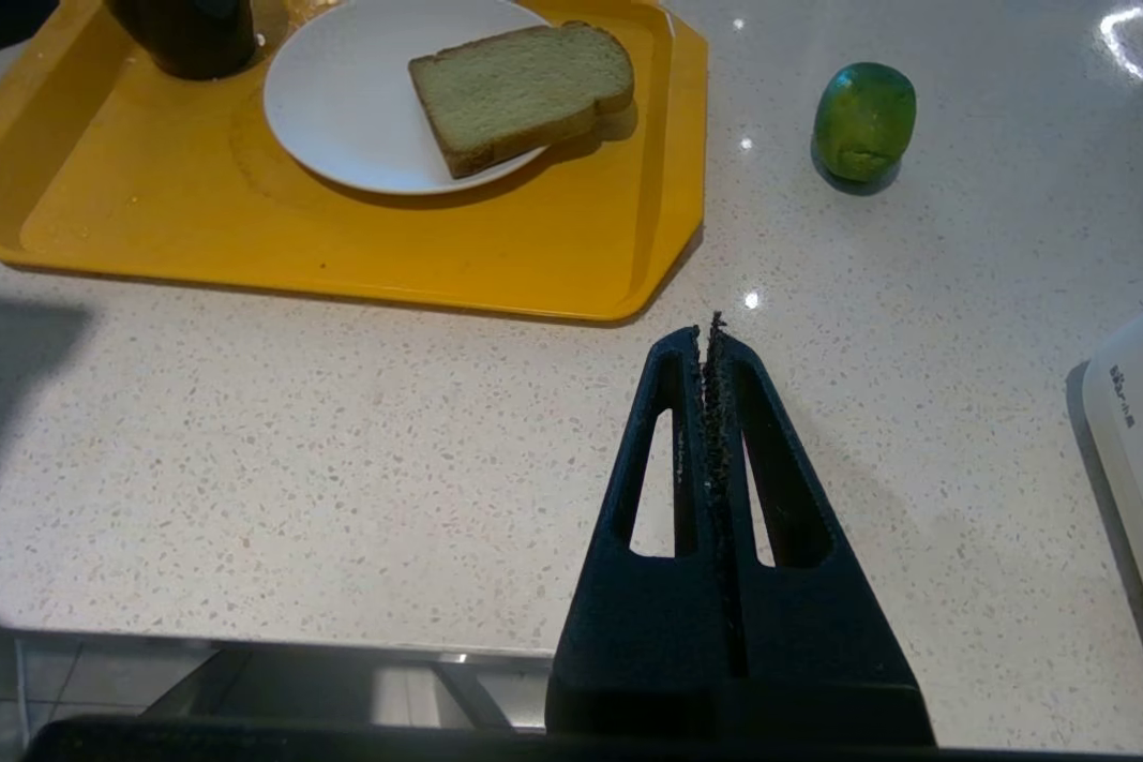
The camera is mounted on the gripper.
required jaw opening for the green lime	2.3 in
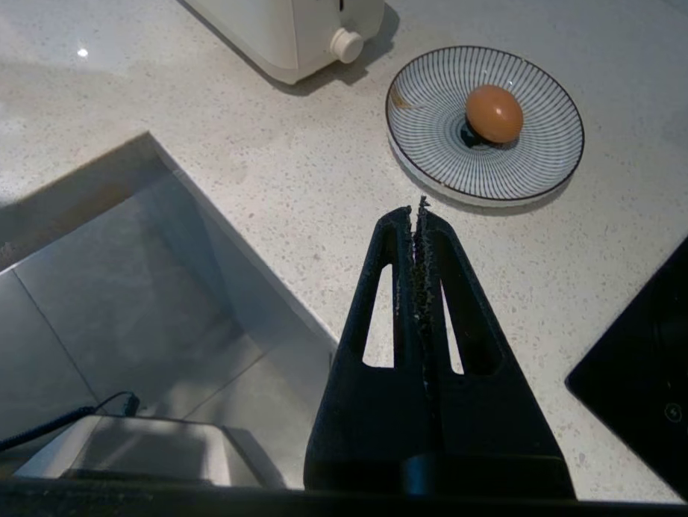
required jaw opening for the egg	2.1 in
